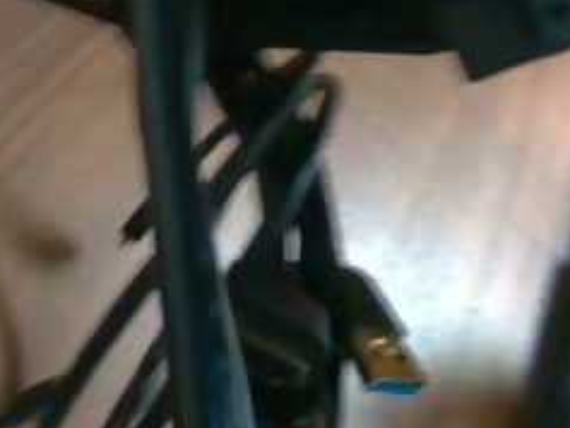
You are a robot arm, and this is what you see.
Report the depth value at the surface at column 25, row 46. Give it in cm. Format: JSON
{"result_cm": 35.0}
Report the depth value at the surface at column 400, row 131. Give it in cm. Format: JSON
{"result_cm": 48.0}
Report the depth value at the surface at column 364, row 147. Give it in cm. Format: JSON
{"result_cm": 45.7}
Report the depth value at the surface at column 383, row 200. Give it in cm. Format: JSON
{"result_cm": 45.1}
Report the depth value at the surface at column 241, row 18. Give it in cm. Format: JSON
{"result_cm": 17.2}
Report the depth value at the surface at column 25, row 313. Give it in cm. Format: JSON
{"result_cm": 30.9}
